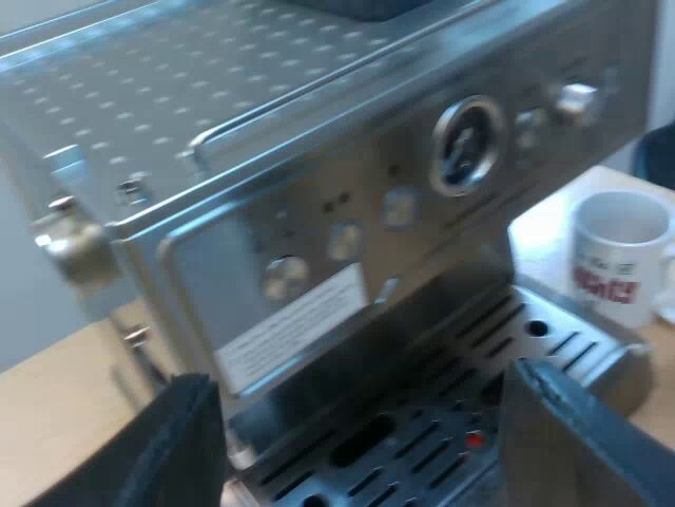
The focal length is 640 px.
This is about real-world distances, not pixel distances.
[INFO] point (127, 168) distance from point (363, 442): 28.3 centimetres
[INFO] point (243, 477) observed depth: 43.6 centimetres
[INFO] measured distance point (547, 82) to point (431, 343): 25.1 centimetres
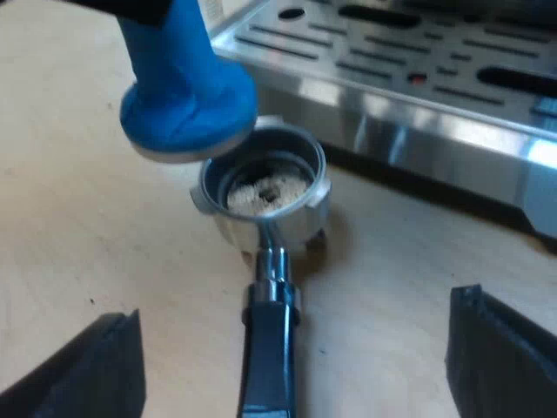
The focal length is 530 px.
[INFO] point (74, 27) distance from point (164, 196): 29.5 centimetres
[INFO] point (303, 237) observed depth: 24.5 centimetres
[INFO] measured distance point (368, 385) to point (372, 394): 0.4 centimetres
